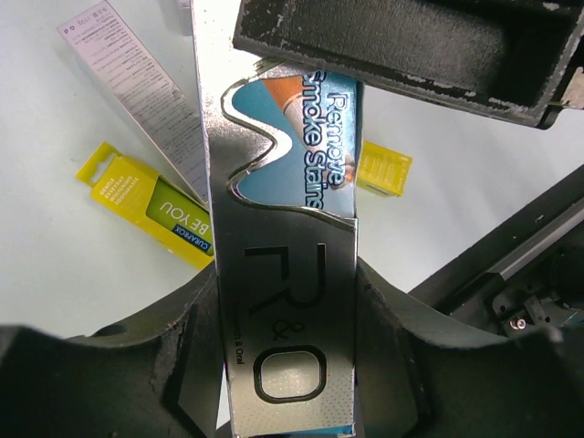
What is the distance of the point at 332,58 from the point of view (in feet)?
0.308

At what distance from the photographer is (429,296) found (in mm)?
353

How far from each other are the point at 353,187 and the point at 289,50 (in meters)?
0.045

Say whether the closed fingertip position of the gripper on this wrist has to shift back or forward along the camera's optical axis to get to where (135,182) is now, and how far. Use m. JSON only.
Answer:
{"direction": "forward", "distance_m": 0.126}

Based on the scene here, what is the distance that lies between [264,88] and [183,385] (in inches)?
3.24

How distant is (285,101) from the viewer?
4.24 inches

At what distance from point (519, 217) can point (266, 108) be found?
0.375m

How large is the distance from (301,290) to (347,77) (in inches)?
2.75

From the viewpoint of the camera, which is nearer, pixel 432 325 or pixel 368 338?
pixel 432 325

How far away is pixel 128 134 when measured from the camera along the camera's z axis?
301 mm

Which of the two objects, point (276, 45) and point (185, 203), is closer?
point (276, 45)

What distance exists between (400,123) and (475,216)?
0.411ft

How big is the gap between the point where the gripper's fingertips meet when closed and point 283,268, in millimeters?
30

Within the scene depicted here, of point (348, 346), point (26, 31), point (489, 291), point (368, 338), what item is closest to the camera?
point (368, 338)

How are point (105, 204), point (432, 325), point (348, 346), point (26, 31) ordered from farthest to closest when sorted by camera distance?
point (26, 31), point (105, 204), point (348, 346), point (432, 325)

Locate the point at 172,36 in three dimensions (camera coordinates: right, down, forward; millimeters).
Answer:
(-110, -165, 315)

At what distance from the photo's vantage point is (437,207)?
360 millimetres

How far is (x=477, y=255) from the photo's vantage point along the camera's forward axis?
369 millimetres

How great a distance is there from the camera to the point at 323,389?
5.08 inches

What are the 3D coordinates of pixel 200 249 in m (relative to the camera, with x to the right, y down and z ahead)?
(-0.075, 0.022, 0.281)

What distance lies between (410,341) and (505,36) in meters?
0.084

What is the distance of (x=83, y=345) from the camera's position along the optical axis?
0.042m

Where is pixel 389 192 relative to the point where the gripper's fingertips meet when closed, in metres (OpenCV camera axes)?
(0.086, -0.043, 0.168)

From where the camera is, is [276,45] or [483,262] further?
[483,262]

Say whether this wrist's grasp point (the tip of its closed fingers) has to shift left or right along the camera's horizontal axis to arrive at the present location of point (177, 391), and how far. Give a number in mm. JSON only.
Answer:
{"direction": "left", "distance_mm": 22}

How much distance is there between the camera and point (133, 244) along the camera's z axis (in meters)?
0.296

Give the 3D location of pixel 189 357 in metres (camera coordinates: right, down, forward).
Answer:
(-0.023, 0.030, 0.078)
